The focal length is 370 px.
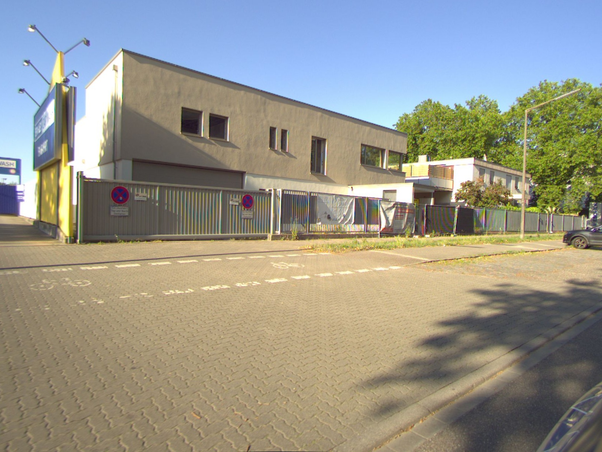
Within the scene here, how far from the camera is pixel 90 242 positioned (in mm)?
10977

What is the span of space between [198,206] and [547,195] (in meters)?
54.3

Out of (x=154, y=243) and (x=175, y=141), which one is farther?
(x=175, y=141)

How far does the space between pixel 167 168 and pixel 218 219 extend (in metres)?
5.16

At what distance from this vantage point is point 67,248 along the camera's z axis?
984cm

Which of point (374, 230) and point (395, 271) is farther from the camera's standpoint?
point (374, 230)

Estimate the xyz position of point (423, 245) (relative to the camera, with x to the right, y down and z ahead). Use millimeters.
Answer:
(5042, 768, 15677)

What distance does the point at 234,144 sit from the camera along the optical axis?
64.7 feet

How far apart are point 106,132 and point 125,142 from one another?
2508mm

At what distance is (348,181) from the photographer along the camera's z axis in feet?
85.3

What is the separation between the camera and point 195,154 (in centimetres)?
1829

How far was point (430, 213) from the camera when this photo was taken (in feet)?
78.1

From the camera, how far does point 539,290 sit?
26.8 feet

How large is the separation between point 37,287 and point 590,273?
13623 mm

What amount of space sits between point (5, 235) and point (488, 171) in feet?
139

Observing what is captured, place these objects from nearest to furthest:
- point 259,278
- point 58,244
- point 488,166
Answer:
1. point 259,278
2. point 58,244
3. point 488,166

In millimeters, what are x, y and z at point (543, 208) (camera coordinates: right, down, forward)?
(28053, -1971, 44812)

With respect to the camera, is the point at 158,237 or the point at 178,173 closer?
the point at 158,237

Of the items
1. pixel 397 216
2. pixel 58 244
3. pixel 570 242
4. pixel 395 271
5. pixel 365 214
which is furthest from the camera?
pixel 570 242

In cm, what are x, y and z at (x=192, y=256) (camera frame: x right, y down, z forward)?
(-282, 76, 956)

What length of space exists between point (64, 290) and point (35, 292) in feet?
1.25

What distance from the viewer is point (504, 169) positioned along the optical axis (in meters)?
43.9

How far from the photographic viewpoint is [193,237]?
1378cm
